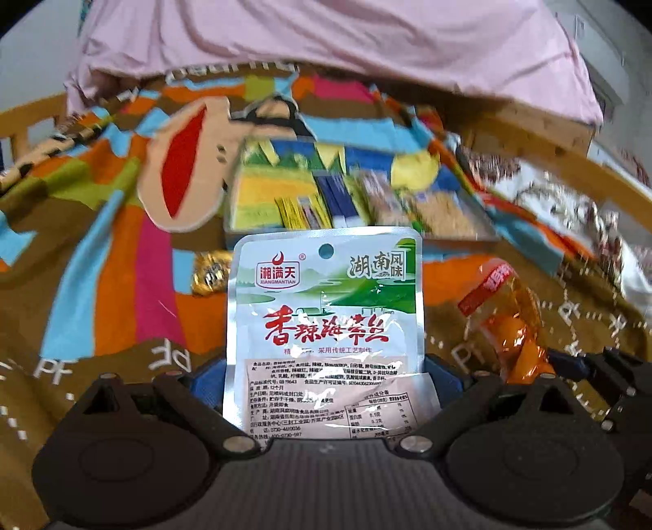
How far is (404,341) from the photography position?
5.44 inches

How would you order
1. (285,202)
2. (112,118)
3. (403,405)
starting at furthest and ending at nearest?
(112,118), (285,202), (403,405)

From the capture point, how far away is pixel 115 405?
0.215 feet

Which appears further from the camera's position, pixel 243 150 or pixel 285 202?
pixel 243 150

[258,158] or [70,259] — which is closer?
[70,259]

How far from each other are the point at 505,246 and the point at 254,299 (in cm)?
40.6

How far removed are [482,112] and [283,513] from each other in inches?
37.27

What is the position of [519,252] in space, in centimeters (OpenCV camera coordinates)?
(29.4, -4.5, 39.1)

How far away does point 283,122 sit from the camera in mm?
510

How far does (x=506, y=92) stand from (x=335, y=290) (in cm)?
82.7

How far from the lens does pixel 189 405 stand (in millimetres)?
73

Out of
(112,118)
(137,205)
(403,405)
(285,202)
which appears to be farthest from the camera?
(112,118)

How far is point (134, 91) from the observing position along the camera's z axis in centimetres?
50.7

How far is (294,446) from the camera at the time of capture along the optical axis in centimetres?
5.9

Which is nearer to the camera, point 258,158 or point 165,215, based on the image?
point 165,215

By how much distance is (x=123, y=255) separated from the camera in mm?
236

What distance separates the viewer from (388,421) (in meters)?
0.114

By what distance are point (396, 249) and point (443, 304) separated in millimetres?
173

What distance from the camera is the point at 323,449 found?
58 millimetres

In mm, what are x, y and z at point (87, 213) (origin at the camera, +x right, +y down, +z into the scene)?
(-264, -76, 248)

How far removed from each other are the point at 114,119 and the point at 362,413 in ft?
2.111

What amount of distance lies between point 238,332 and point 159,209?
269mm

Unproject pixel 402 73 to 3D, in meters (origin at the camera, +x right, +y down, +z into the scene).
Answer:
(0.190, -0.521, 0.604)
